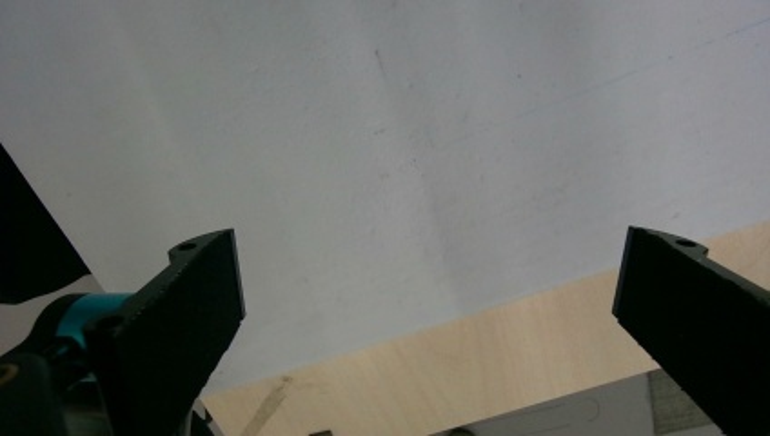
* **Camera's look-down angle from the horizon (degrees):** 71
